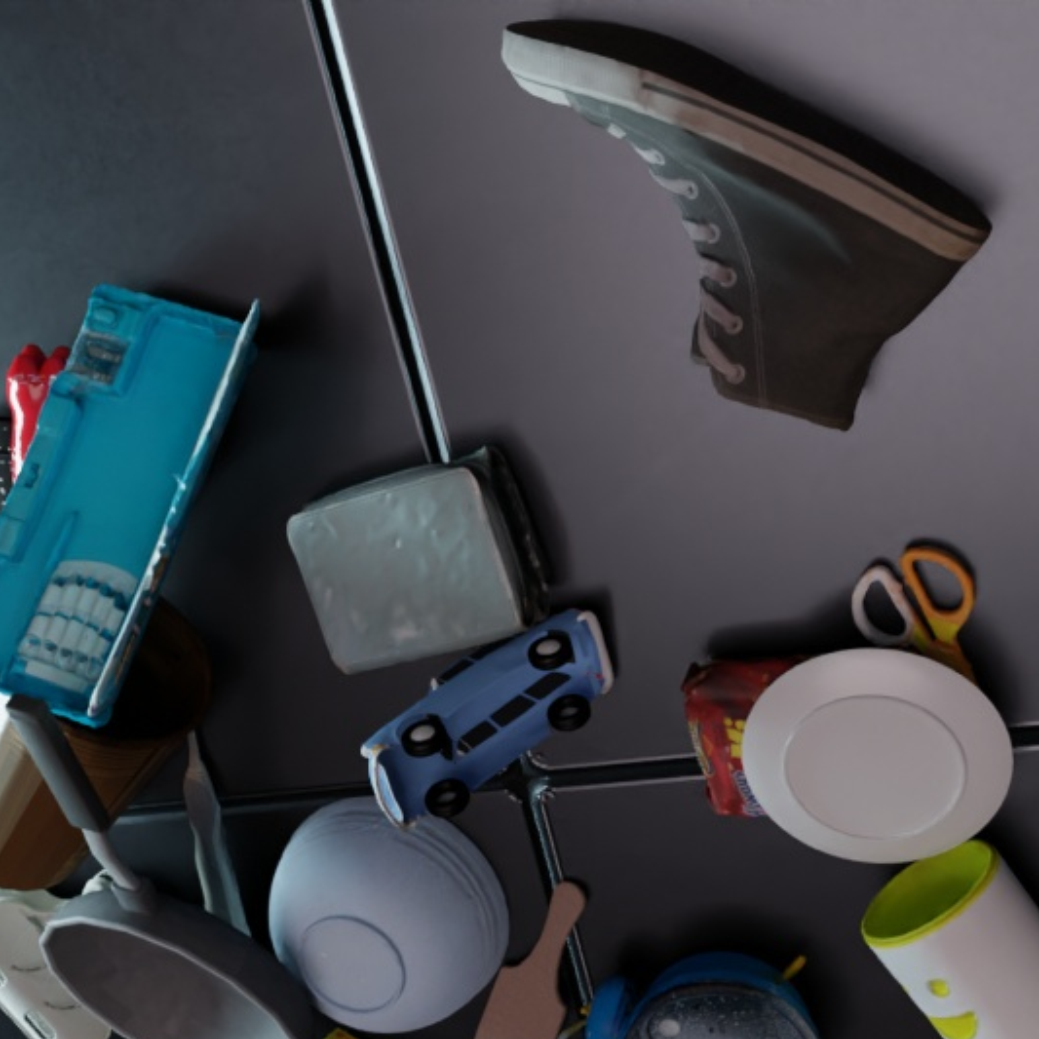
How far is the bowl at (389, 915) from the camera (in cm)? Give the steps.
Edges: (267, 912), (508, 912)
Real span ≈ 14.4 cm
Span in pixels = 508 − 267 = 241 px
Focal length ≈ 1790 px
Depth = focal length × real span / span in pixels = 1790 × 14.4 / 241 = 107.0 cm
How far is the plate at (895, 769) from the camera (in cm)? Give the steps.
Edges: (742, 759), (1014, 759)
Real span ≈ 13.8 cm
Span in pixels = 1014 − 742 = 272 px
Depth = focal length × real span / span in pixels = 1790 × 13.8 / 272 = 90.8 cm
